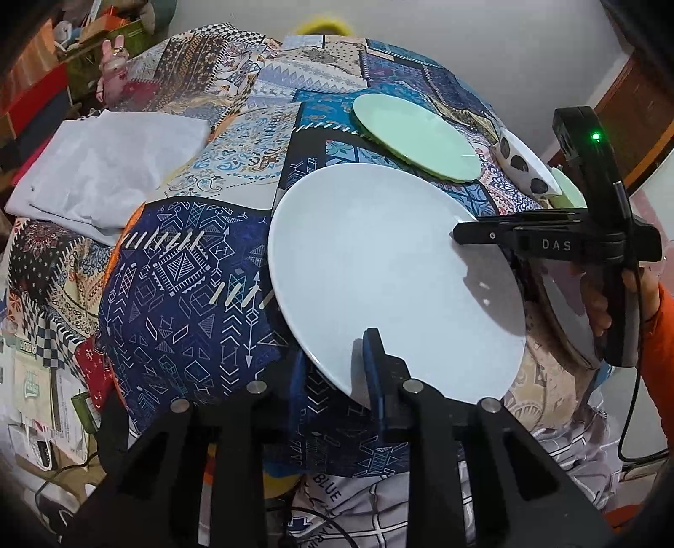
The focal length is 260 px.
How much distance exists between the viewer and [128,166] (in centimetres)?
30.7

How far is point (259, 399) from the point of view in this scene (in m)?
0.072

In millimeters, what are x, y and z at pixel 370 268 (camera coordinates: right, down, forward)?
(20, -2, 159)

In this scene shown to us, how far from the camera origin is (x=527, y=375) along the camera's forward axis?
0.495 ft

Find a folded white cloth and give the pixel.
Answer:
(110,165)

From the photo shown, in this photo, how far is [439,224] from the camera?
19.9 centimetres

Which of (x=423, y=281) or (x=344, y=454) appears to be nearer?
(x=344, y=454)

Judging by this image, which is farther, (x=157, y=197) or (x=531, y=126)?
(x=531, y=126)

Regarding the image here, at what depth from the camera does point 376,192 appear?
18.4cm

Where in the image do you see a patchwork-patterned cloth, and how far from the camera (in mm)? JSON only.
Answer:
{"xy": [202, 295], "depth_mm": 133}

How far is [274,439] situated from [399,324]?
9.9 cm

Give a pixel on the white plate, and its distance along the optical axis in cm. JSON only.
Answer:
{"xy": [379, 269], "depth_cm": 16.2}

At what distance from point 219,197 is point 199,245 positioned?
0.155 feet

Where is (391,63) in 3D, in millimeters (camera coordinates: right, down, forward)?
(158, -611, 563)

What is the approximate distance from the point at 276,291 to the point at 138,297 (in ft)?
0.323

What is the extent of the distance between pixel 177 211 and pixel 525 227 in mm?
240

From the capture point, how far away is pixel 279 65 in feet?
1.238

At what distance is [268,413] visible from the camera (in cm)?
7.0

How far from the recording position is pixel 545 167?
0.328 metres

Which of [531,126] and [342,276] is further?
[531,126]
